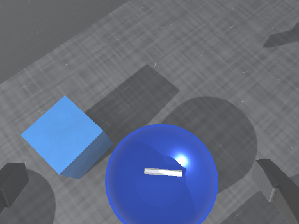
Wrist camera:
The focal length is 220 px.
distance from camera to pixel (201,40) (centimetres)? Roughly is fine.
approximately 29 centimetres
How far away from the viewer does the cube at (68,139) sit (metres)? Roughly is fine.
approximately 0.19 metres
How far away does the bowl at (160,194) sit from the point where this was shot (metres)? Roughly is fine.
approximately 0.22 metres
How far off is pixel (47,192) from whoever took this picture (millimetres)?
approximately 225 millimetres
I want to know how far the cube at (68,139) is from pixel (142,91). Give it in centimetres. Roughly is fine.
approximately 11 centimetres
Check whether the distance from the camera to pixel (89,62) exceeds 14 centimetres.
yes
